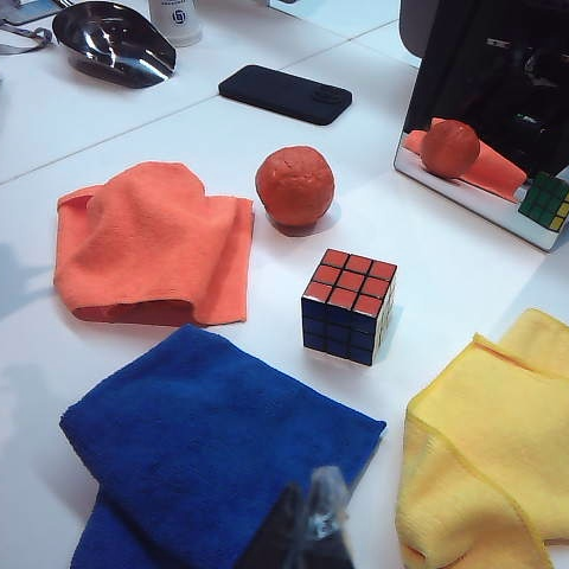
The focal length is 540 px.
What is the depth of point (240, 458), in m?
0.335
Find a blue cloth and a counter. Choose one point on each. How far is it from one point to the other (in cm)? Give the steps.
Blue cloth: at (209, 439), depth ≈ 33.7 cm
Counter: at (470, 273), depth ≈ 48.8 cm
Gap in the image plane ≈ 22.1 cm
Depth gap = 48.8 - 33.7 = 15.1 cm
Total distance = √(gap in the image plane² + depth gap²) = √(22.1² + 15.1²) = 26.8 cm
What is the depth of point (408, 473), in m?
0.318
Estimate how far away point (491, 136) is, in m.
0.515
